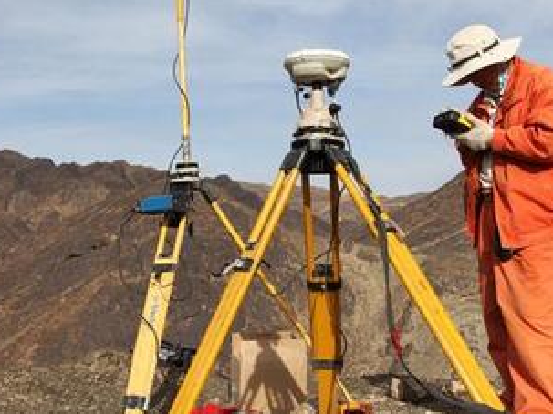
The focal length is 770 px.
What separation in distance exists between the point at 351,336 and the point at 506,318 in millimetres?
6493

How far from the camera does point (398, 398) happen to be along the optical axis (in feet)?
16.4

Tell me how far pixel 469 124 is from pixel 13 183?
28.8 m

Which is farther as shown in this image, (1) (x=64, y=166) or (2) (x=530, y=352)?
(1) (x=64, y=166)

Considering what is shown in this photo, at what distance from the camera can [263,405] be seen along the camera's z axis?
476 centimetres

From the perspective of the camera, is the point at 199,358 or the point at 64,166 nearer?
the point at 199,358

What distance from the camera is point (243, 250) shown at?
2.98m

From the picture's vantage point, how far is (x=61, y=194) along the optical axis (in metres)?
28.9

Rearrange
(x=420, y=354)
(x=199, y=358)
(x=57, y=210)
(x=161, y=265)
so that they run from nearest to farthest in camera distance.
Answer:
(x=199, y=358)
(x=161, y=265)
(x=420, y=354)
(x=57, y=210)

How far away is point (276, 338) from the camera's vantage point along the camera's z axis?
4.79m

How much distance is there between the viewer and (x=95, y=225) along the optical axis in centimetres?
1409

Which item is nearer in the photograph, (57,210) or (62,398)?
(62,398)

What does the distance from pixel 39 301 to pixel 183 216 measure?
856 cm

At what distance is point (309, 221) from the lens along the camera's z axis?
138 inches

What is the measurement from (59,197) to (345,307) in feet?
66.7

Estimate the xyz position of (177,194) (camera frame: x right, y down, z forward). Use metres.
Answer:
(-0.46, -0.06, 3.65)

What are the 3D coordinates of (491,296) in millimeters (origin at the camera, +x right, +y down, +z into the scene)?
(1093, 454, 3886)

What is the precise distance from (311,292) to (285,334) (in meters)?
1.39

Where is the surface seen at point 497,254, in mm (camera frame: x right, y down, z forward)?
(1071, 230, 3712)

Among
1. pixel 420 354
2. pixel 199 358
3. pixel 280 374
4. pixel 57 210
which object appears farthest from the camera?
pixel 57 210

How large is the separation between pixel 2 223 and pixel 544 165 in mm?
27092

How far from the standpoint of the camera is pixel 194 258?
11675 millimetres

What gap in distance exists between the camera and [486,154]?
3724 millimetres
